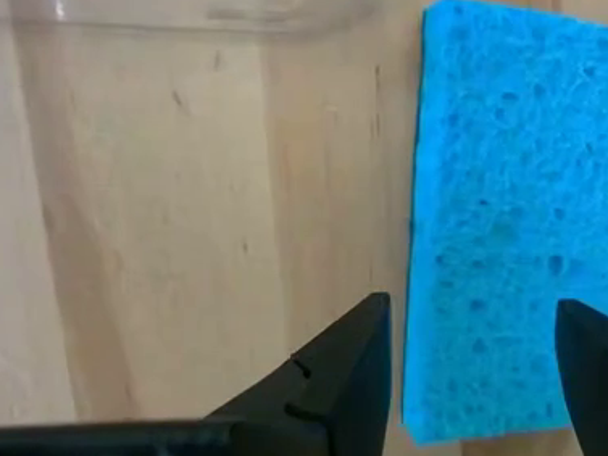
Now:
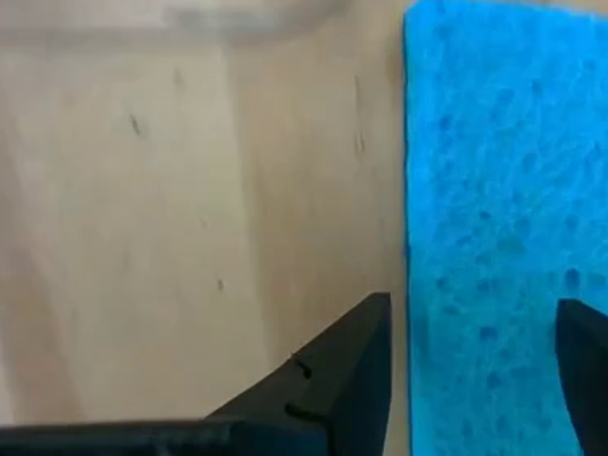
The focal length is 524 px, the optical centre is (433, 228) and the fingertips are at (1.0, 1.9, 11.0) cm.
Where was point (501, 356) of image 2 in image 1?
[487, 325]
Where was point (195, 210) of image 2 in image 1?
[227, 179]
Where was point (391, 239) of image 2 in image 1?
[397, 216]
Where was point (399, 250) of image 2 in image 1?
[404, 226]
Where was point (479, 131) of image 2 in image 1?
[484, 128]
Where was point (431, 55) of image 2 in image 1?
[446, 55]
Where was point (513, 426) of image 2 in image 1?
[493, 386]
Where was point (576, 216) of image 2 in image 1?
[564, 208]
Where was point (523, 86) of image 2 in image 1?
[527, 89]
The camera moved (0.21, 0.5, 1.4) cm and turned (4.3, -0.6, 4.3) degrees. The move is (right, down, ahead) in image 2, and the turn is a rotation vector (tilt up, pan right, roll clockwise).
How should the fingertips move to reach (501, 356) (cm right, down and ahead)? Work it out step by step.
Same point in image 1: (487, 325)
Lens distortion: small
With the camera's turn undone = (487, 325) rotated by (-4.3, 0.6, -4.3) degrees = (502, 362)
Parallax in y = 362 - 356 = 6 px, too small to triangulate
Depth ≈ 11.3 cm
Right of the camera = (x - centre x) * depth / focal length = (501 - 433) * 11.3 / 524 = 1.5 cm
Down from the camera = (y - centre y) * depth / focal length = (356 - 228) * 11.3 / 524 = 2.8 cm
Offset = (right, down, depth) - fingertips = (1.5, 2.8, 11.3) - (1.0, 1.9, 11.0) = (0.5, 0.9, 0.3) cm
Between the fingers? yes
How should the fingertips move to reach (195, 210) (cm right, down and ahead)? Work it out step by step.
Same point in image 1: (227, 179)
Lens distortion: small
With the camera's turn undone = (227, 179) rotated by (-4.3, 0.6, -4.3) degrees = (232, 234)
Parallax in x = 232 - 195 = 37 px
Pixels from centre = 232 - 433 = -201 px
Depth = (focal length * move right - pixels from centre * move ahead) / parallax = (524 * 0.21 - (-201) * 1.4) / 37 = (110.04 - (-281.4)) / 37 = 391.44 / 37 = 10.6 cm
Right of the camera = (x - centre x) * depth / focal length = (195 - 433) * 10.6 / 524 = -4.8 cm
Down from the camera = (y - centre y) * depth / focal length = (210 - 228) * 10.6 / 524 = -0.4 cm
Offset = (right, down, depth) - fingertips = (-4.8, -0.4, 10.6) - (1.0, 1.9, 11.0) = (-5.8, -2.3, -0.4) cm
Between the fingers? no
